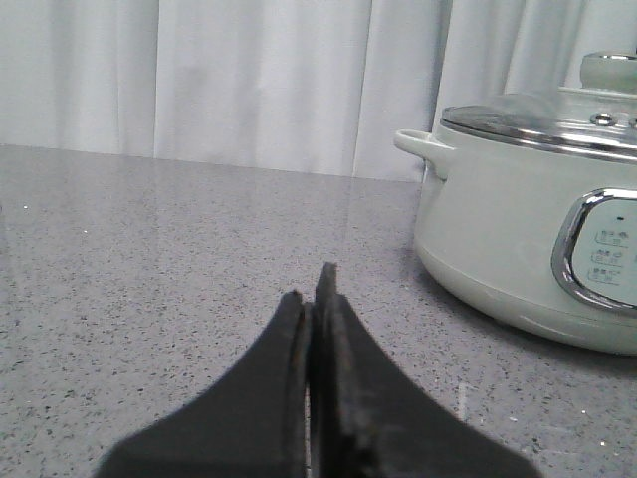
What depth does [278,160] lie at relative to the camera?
2.567 ft

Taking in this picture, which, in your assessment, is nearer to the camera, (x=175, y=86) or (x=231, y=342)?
(x=231, y=342)

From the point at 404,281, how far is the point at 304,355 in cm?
32.0

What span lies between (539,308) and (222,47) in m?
0.585

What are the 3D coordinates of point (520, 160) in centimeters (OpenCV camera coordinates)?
(12.5, -3.5, 30.6)

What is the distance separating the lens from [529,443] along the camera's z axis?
242 millimetres

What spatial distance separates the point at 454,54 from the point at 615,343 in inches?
20.62

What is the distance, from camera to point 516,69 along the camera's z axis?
0.732 meters

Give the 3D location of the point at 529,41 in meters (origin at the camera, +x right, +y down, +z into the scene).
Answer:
(0.307, -0.257, 0.722)

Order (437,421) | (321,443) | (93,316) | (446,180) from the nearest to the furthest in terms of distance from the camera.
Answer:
(437,421)
(321,443)
(93,316)
(446,180)

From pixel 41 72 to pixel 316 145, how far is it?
421 millimetres

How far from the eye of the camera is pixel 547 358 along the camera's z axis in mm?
318

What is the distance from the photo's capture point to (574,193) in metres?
0.288

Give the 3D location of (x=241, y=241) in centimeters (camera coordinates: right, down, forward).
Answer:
(-7.5, 2.4, 46.9)

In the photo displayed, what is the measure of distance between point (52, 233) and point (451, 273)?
1.145 ft

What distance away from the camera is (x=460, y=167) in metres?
0.344

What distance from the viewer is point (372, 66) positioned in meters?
0.726

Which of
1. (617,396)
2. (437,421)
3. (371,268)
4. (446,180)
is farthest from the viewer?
(371,268)

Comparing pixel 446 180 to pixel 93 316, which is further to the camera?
pixel 446 180

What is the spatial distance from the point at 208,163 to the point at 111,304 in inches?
18.37

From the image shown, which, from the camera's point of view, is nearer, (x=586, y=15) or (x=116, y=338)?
(x=116, y=338)

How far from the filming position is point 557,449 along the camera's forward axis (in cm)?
23.9

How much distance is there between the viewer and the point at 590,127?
299 millimetres
